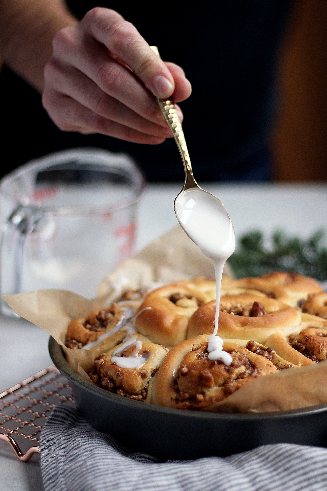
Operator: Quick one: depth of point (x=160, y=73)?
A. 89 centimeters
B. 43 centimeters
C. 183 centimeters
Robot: B. 43 centimeters
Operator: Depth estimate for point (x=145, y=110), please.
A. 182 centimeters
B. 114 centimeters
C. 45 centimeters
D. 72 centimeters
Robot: C. 45 centimeters
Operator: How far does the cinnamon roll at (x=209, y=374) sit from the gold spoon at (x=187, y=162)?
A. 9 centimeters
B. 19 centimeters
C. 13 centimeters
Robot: C. 13 centimeters
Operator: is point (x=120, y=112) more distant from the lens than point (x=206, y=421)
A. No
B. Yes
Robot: B. Yes
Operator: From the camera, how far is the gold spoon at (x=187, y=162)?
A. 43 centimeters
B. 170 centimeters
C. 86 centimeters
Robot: A. 43 centimeters
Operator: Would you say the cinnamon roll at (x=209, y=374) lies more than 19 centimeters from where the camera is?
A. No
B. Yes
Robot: B. Yes
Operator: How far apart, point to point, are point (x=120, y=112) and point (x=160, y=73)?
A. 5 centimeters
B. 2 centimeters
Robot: A. 5 centimeters
